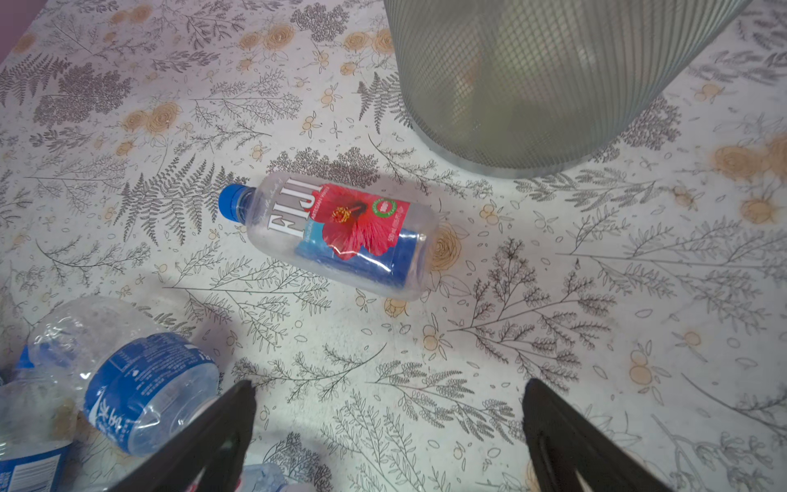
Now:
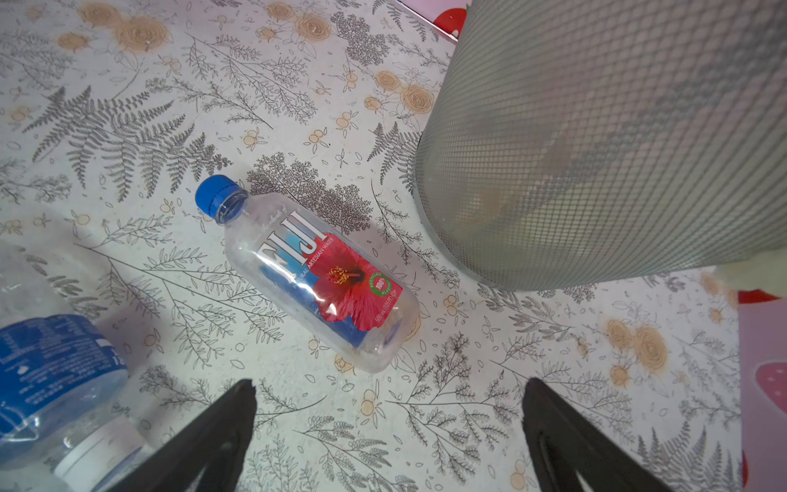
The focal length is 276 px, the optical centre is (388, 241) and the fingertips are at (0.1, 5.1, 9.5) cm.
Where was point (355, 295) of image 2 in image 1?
[362, 225]
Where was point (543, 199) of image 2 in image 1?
[494, 19]
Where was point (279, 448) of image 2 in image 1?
[357, 401]
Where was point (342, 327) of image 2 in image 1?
[361, 260]
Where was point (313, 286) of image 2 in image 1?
[322, 234]
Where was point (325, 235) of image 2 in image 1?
[321, 186]
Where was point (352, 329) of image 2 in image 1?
[370, 257]
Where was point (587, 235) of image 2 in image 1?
[581, 21]
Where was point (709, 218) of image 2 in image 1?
out of view
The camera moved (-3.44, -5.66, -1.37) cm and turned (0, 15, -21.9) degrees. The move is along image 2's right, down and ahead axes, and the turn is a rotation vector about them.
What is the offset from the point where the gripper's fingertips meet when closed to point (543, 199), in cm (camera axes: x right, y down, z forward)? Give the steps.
In image 1: (494, 19)
Lens distortion: small
Corrected for the turn = (494, 19) rotated by (0, -15, 21.9) degrees = (485, 77)
Disparity in y = 77 - 199 = -122 px
Pixels from centre = 77 - 241 = -164 px
Depth = (focal length * move down - pixels from centre * move ahead) / disparity = (276 * (-5.66) - (-164) * (-1.37)) / (-122) = (-1562.16 - 224.68) / (-122) = -1786.84 / (-122) = 14.6 cm
Right of the camera = (x - centre x) * depth / focal length = (543 - 388) * 14.6 / 276 = 8.2 cm
Down from the camera = (y - centre y) * depth / focal length = (199 - 241) * 14.6 / 276 = -2.2 cm
From the fingertips = (right, down, depth) - fingertips = (8.2, -2.2, 14.6) - (0.1, 5.1, 9.5) = (8.1, -7.3, 5.1) cm
If I closed now, would that point be between the fingertips? no
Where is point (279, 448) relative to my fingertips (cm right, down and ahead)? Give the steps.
In image 1: (357, 401)
Lens distortion: small
Corrected for the turn = (357, 401) rotated by (0, -15, 21.9) degrees = (216, 377)
Disparity in y = 377 - 448 = -71 px
Pixels from centre = 377 - 241 = 136 px
Depth = (focal length * move down - pixels from centre * move ahead) / disparity = (276 * (-5.66) - 136 * (-1.37)) / (-71) = (-1562.16 - (-186.32)) / (-71) = -1375.84 / (-71) = 19.4 cm
Right of the camera ≈ -7.7 cm
Down from the camera ≈ 13.6 cm
From the fingertips = (right, down, depth) - fingertips = (-7.7, 13.6, 19.4) - (0.1, 5.1, 9.5) = (-7.8, 8.5, 9.9) cm
If I closed now, would that point be between the fingertips? no
